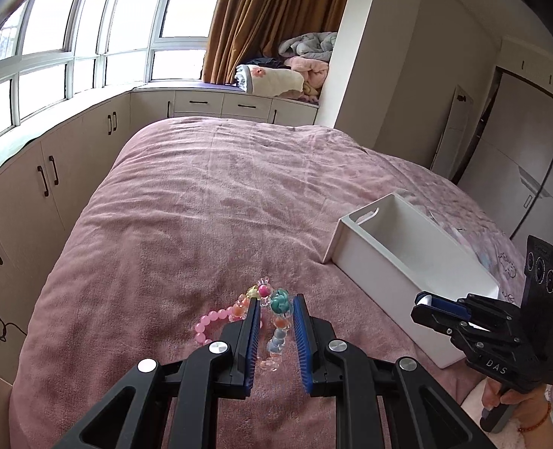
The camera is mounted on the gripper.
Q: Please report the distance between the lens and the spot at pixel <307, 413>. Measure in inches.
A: Looks like 7.4 inches.
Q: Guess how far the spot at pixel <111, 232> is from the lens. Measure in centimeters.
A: 30.6 centimeters, roughly.
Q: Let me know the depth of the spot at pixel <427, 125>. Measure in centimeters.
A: Depth: 162.9 centimeters.
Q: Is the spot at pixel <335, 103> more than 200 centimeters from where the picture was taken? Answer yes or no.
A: no
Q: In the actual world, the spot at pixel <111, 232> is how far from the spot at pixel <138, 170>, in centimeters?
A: Approximately 19.8 centimeters.
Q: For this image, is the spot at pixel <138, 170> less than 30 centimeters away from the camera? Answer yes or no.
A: no
